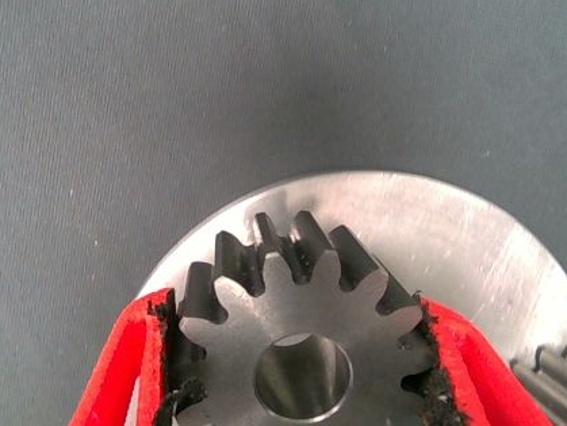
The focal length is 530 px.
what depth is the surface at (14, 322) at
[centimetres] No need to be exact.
Approx. 14 centimetres.
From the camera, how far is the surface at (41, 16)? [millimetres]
Approx. 127 millimetres.
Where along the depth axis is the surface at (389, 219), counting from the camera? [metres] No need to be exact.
Approx. 0.15 metres.
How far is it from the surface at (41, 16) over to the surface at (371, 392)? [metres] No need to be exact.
Approx. 0.12 metres.
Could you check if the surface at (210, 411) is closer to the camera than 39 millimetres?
No.
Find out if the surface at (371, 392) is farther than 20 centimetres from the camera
No.
